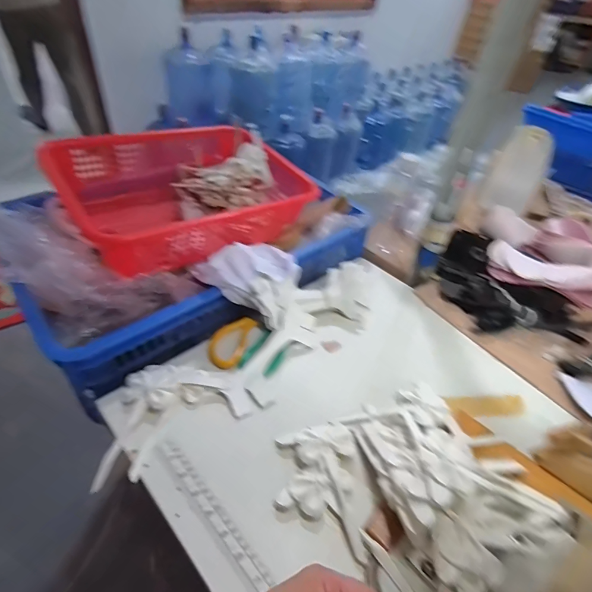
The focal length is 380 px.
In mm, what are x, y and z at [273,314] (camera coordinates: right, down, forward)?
(-33, 28, 563)

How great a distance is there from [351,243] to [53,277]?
0.496m

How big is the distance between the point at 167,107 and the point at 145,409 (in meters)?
1.910

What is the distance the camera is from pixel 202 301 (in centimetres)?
54.8

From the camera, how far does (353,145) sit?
2590mm

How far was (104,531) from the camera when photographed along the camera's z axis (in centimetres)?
101.6

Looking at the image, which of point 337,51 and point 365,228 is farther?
point 337,51

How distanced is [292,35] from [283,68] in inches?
11.60

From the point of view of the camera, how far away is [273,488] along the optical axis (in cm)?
41.5

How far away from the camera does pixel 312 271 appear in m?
0.694

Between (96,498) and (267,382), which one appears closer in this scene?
(267,382)

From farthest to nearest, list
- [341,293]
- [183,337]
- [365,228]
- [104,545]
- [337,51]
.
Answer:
[337,51], [104,545], [365,228], [341,293], [183,337]

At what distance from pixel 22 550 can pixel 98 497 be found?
0.671 ft

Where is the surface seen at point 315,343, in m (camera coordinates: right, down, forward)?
(0.030, 0.072, 0.575)

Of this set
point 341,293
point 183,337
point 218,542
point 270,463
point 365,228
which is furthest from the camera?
point 365,228

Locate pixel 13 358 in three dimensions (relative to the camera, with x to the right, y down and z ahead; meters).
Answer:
(-1.093, 0.243, 1.459)

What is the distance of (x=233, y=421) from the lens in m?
0.469

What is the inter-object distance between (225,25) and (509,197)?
171.5 cm

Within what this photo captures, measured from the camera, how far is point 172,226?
1.911ft

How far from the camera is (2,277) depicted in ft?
1.665

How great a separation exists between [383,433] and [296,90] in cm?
218.6

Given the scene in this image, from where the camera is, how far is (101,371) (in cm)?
52.2

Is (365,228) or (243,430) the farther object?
(365,228)
